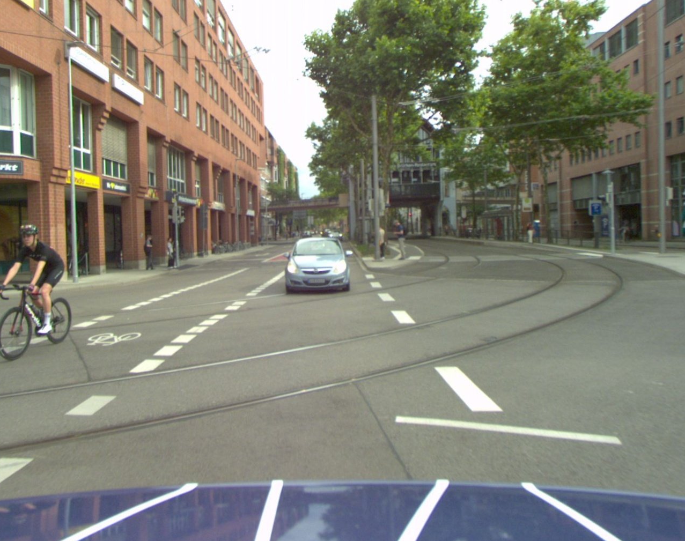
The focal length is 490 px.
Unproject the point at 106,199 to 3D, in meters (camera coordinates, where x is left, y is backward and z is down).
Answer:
(12.28, -23.47, -3.62)

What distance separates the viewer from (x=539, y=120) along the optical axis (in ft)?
120

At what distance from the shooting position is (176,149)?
30.5 m

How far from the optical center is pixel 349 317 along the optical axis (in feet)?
31.7

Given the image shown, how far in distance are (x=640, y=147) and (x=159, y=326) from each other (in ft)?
160

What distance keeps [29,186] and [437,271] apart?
15.3 meters

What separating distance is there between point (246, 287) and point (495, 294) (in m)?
7.45

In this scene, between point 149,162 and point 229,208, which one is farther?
point 229,208

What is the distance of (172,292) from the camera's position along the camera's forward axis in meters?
14.5

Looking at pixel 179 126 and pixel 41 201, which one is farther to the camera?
pixel 179 126

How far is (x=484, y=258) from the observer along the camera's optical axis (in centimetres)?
2658

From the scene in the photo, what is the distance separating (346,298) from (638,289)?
762 cm

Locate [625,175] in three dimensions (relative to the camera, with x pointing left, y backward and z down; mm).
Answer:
(-26856, -51277, -9451)

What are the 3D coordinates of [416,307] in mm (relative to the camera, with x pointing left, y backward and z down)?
(-1467, -10941, 769)

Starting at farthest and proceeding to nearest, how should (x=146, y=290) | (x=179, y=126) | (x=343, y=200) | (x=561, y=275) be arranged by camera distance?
1. (x=343, y=200)
2. (x=179, y=126)
3. (x=561, y=275)
4. (x=146, y=290)

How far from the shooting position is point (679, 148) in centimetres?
4133

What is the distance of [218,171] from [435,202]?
36682 mm

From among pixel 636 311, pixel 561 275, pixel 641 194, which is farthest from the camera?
pixel 641 194

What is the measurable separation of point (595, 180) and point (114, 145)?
49099 mm

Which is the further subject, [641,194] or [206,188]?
[641,194]

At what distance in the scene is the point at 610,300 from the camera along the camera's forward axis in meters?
12.0

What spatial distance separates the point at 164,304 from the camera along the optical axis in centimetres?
1177

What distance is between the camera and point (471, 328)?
8.74 m
